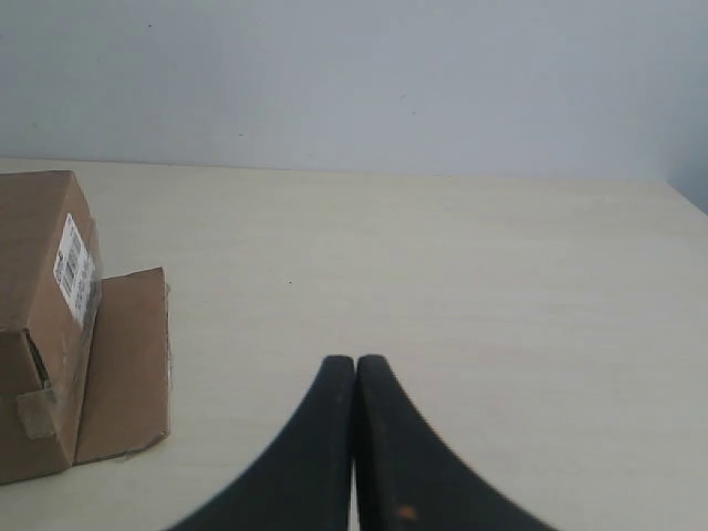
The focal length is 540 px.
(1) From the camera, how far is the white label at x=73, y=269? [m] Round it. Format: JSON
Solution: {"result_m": 0.34}
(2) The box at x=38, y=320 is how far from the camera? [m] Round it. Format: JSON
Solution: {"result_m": 0.27}
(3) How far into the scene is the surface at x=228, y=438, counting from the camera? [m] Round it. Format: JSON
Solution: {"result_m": 0.33}
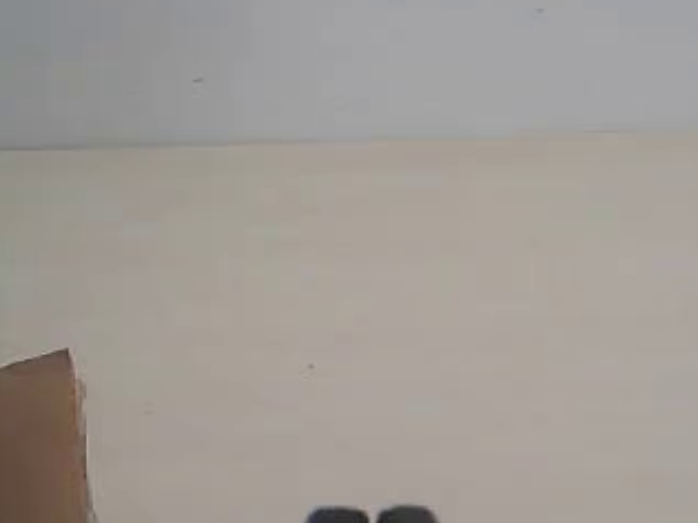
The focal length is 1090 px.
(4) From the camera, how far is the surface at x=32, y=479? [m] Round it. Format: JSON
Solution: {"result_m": 0.41}
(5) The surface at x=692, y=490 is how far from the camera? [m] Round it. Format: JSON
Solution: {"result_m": 0.40}
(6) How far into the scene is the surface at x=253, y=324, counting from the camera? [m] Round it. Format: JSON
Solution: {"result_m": 0.51}
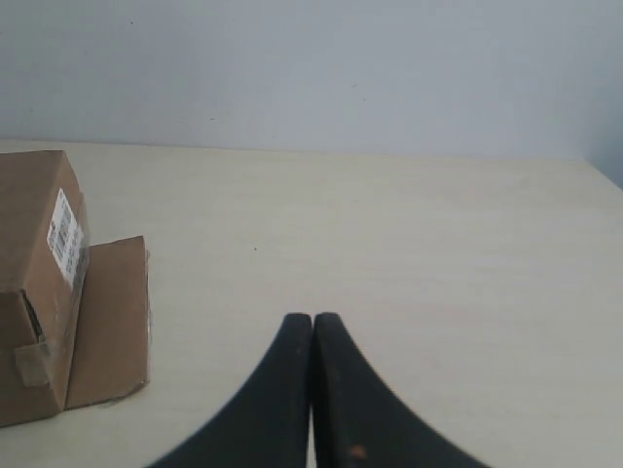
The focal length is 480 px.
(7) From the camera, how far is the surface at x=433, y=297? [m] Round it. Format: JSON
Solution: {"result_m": 0.43}
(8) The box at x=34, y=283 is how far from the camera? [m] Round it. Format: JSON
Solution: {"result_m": 0.28}
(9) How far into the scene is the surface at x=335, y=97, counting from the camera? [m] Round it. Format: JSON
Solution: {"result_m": 0.65}
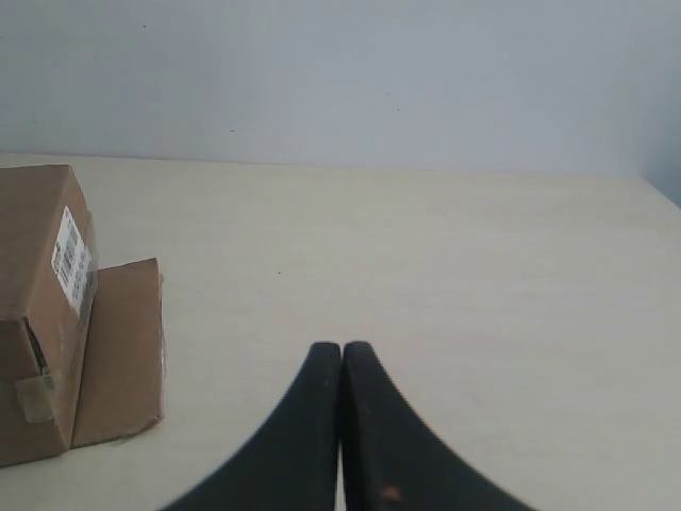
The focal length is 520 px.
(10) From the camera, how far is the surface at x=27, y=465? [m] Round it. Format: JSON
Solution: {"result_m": 0.30}
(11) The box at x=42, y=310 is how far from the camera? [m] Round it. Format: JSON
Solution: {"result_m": 0.28}
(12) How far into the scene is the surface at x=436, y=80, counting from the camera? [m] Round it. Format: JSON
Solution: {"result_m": 0.63}
